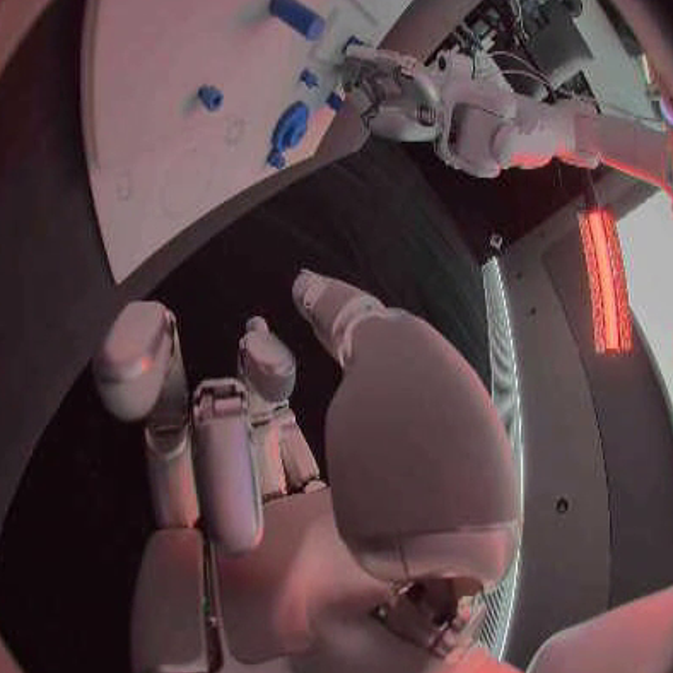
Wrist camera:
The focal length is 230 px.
Point (224, 192) appears at a camera distance of 25.1 centimetres.
The vector from point (286, 98) to point (224, 192) has a length of 11.8 centimetres.
The distance between the camera and point (229, 128) comes out to 18.0 centimetres.
Between point (286, 98) and point (214, 127), the one that comes first in depth is point (214, 127).
The estimated distance from point (183, 122) to point (204, 168) is 6.2 centimetres.
The depth of point (183, 122) is 12.8 centimetres.
The estimated depth of point (204, 168) from the camera is 18.9 centimetres.
